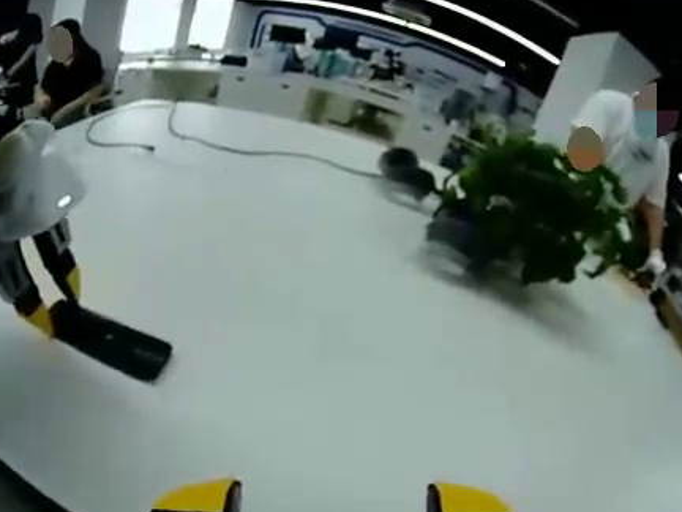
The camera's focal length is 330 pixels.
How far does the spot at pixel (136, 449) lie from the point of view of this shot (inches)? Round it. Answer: 7 in.
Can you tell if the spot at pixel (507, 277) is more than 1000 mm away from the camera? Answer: No.
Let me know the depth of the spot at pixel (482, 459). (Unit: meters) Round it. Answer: 0.25 m.
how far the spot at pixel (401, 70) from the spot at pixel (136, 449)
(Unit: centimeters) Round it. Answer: 514 cm.
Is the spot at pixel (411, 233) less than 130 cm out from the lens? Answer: Yes.
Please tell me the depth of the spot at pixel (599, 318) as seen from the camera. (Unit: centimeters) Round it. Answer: 60 cm.
